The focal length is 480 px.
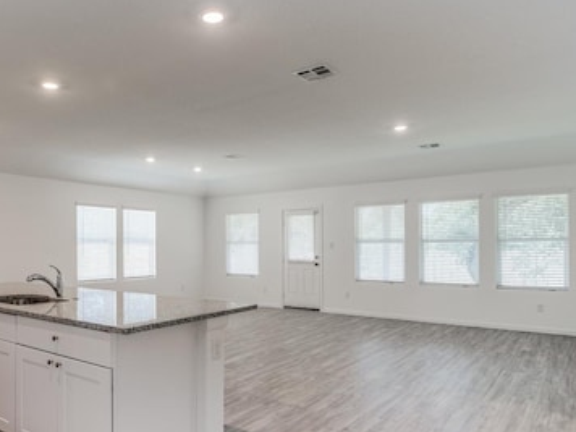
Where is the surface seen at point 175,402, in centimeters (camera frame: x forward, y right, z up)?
(249, -62, -102)

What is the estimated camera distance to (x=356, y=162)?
8.19 m

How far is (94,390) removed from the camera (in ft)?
7.16

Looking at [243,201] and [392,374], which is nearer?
[392,374]

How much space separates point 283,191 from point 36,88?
20.6ft

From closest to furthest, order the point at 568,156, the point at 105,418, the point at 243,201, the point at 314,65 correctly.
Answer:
the point at 105,418
the point at 314,65
the point at 568,156
the point at 243,201

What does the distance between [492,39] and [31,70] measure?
11.0 feet

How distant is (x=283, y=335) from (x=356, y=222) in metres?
2.99

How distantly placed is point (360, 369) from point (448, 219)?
3922 millimetres

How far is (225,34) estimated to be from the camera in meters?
3.19

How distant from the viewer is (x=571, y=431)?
11.7 feet

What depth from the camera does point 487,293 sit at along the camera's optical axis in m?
7.79

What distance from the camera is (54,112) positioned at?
468cm

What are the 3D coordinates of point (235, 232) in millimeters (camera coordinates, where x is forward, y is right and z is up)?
(10497, -1206, -373)

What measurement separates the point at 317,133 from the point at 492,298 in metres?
3.85

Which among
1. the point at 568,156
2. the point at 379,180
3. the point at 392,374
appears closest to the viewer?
the point at 392,374

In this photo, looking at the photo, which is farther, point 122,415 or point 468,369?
point 468,369

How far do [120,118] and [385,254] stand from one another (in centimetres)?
534

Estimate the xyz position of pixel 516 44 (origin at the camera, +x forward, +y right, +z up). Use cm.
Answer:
(374, 152, 116)

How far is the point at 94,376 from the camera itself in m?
2.18

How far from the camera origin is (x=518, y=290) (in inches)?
300

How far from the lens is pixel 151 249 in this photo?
9458mm

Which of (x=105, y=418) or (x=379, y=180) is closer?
(x=105, y=418)
